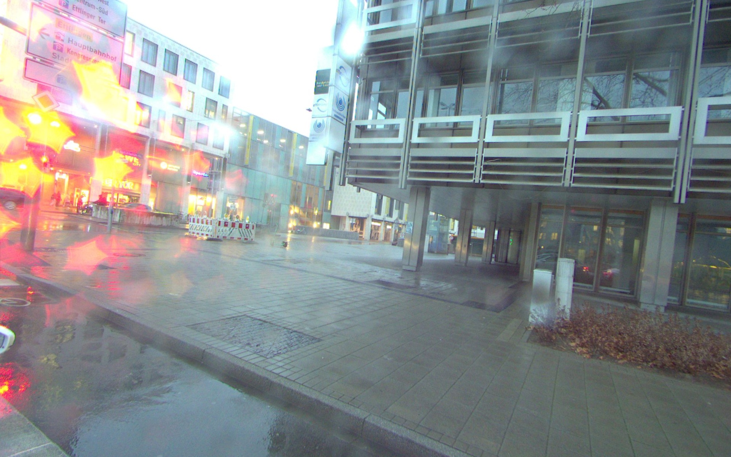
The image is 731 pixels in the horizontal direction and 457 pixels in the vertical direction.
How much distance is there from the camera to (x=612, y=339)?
5831mm

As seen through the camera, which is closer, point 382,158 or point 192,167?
point 382,158

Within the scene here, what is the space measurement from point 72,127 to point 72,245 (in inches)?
1547

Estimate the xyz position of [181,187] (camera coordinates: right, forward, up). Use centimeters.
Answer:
(-2550, 5162, 682)

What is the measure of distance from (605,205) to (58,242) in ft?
60.5

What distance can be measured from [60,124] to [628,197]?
5065cm

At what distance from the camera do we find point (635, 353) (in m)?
5.43

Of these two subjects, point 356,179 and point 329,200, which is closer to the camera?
point 356,179

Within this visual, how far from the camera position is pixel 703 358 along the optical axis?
5.63 metres

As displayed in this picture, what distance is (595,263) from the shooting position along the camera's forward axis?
13.8 meters

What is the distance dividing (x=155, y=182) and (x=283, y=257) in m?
43.4

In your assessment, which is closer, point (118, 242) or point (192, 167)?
point (118, 242)

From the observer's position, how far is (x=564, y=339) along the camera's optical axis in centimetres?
634

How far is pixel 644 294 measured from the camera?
35.4 feet

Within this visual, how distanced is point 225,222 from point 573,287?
1669 cm

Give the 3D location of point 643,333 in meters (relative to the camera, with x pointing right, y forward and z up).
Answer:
(4.20, 5.71, -1.38)

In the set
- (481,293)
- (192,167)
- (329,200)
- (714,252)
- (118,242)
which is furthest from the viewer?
(329,200)

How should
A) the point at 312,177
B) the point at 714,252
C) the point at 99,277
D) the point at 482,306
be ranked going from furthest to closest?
the point at 312,177 > the point at 714,252 > the point at 482,306 > the point at 99,277

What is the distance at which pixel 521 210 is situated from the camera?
18.3m

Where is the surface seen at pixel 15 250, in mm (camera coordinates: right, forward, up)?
(-8614, 9200, -286)

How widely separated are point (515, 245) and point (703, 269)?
12.7 m

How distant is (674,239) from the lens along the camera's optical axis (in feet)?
34.4

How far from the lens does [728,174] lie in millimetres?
9711
